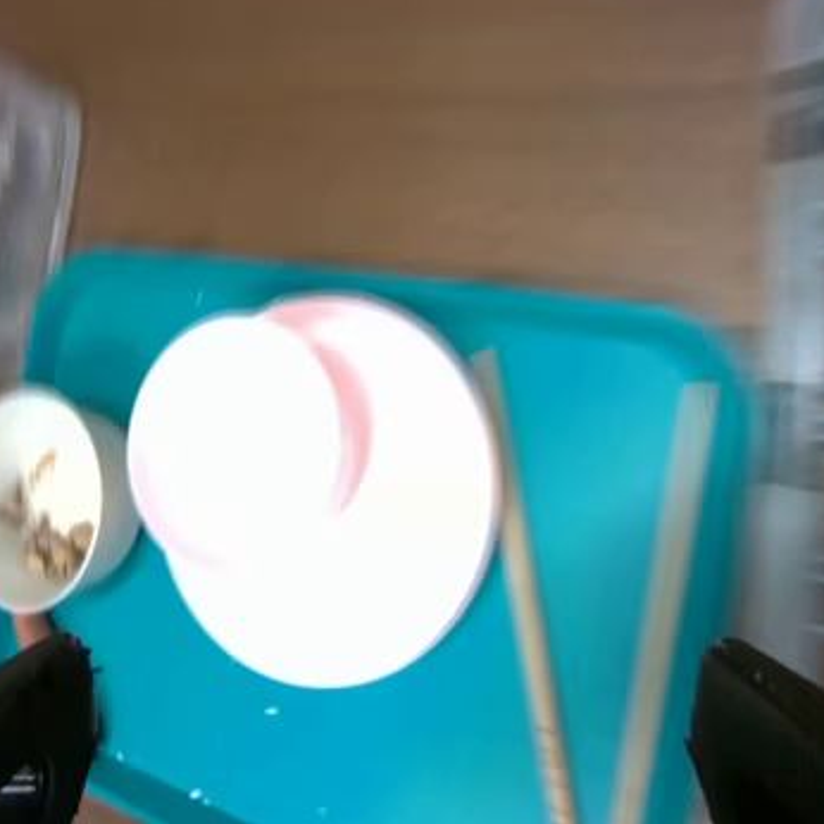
The left/right displacement of the teal tray at pixel [236, 746] relative to the tool tip is 8 cm to the left.
Aligning the fingers with the teal tray at pixel [236, 746], as seen in the wrist camera, takes a vertical move of 26 cm down.
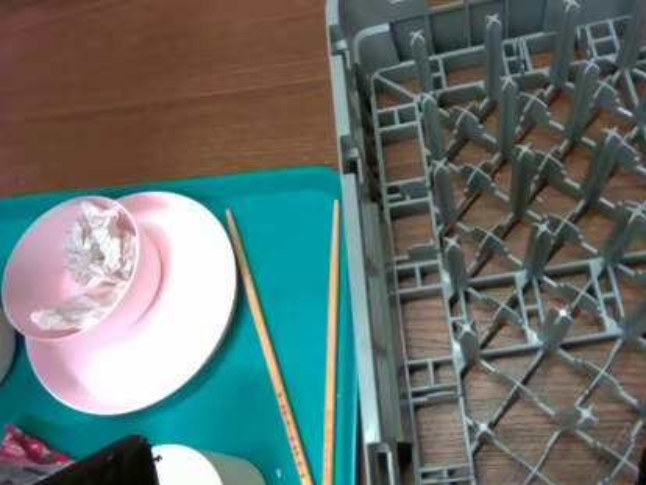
The left/right displacement of the teal tray at pixel [217, 415] relative to the tool tip is 14 cm to the left.
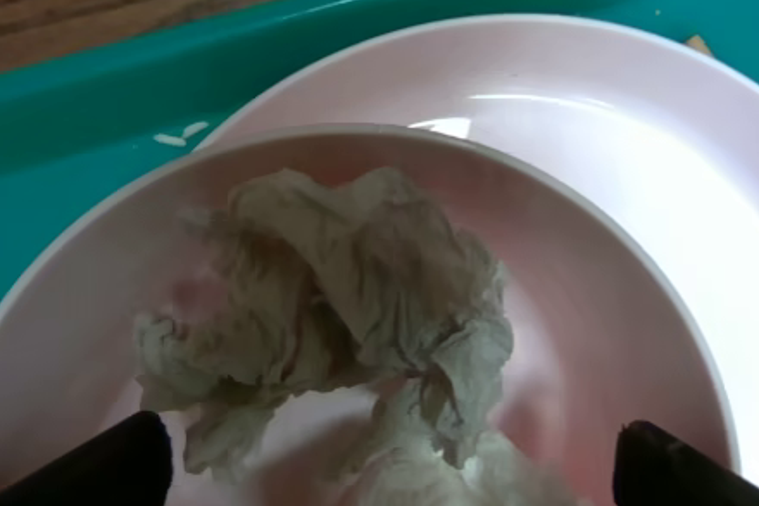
The left/right displacement of the bowl at pixel [45, 410] relative to the tool tip is 6 cm to the left.
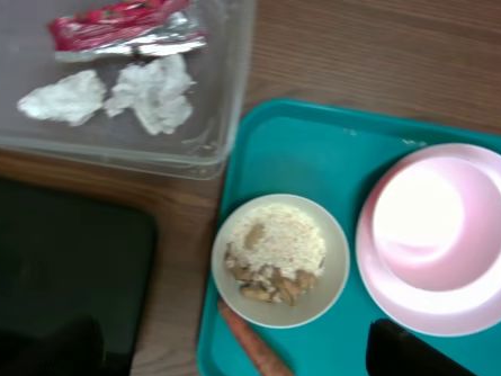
The left/right displacement of the teal tray at pixel [316, 151] relative to the tool tip is 8 cm to the right.
